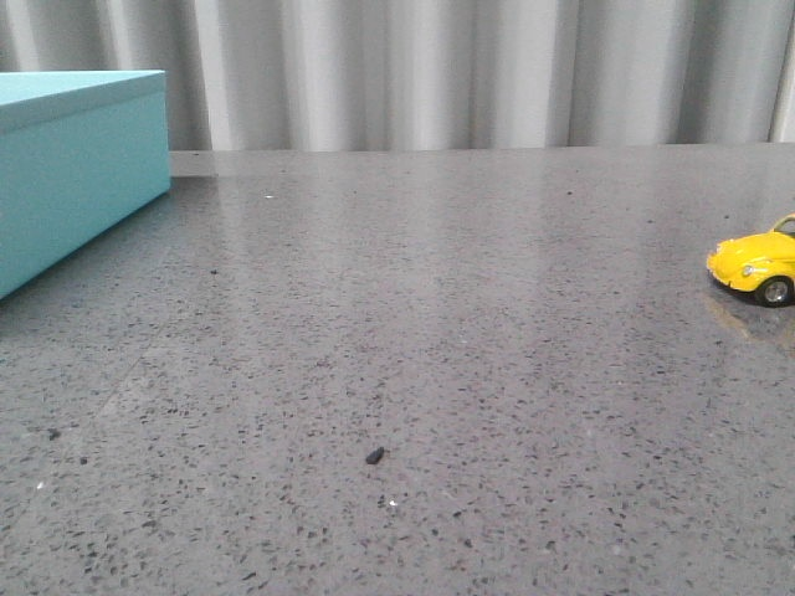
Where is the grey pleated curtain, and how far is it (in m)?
(244, 75), 0.715 m
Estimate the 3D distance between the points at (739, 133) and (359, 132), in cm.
44.7
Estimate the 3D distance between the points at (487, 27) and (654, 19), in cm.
18.9
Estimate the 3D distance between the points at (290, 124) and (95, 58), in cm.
25.1
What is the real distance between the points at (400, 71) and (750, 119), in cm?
41.4
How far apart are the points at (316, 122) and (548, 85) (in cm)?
27.0
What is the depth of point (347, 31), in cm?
69.4
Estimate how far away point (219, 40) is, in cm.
68.5
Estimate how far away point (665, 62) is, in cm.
68.8
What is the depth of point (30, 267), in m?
0.353
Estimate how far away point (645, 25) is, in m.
0.686
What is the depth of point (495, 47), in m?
0.740
